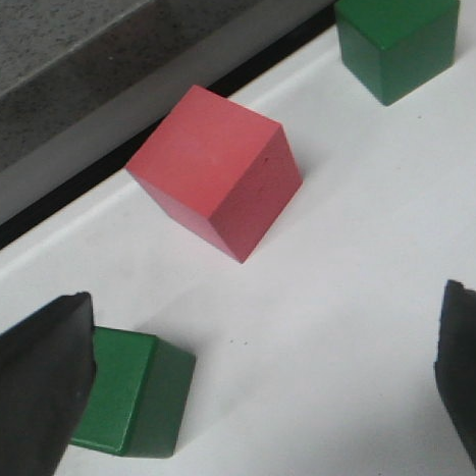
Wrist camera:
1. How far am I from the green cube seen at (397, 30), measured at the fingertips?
20.5 centimeters
